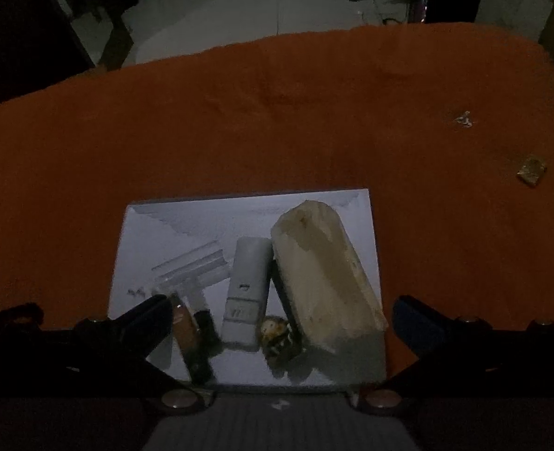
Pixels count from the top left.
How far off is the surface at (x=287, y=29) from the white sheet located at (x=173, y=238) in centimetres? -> 145.4 centimetres
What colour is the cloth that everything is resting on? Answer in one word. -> Orange
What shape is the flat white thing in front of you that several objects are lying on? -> Roughly rectangular
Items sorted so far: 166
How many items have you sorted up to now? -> I've sorted 166 items so far.
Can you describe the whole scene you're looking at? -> I'm looking down at an orange cloth in dim light, with a flat white tray or board on it. On the board are a pale, chunky packet-like object, a white remote-like device, a small figurine and a few other small items. Two tiny objects lie on the cloth off to the right, and dark gripper parts show along the bottom of the view.
